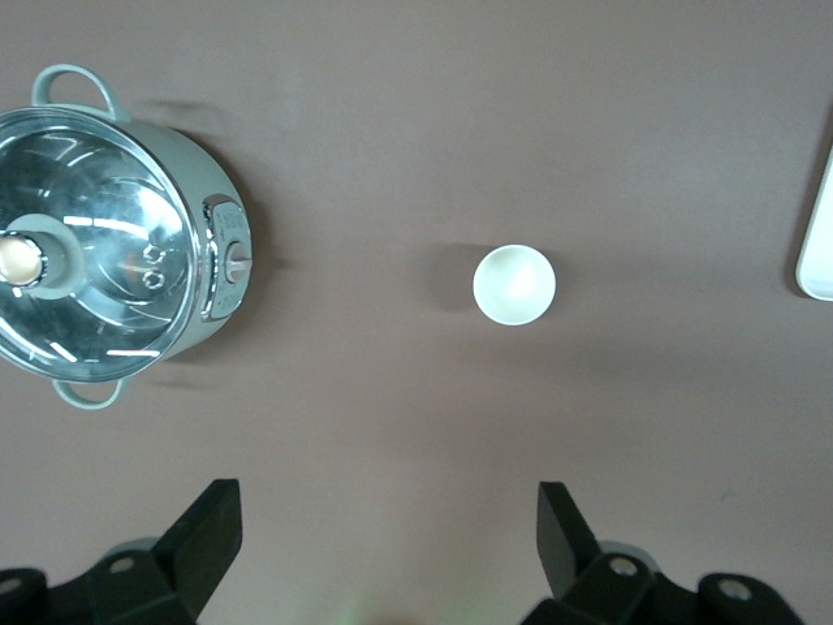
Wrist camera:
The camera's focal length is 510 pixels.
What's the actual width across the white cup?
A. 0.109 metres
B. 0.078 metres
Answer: B. 0.078 metres
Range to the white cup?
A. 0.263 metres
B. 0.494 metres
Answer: B. 0.494 metres
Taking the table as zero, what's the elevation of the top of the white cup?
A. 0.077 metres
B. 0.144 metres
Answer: A. 0.077 metres
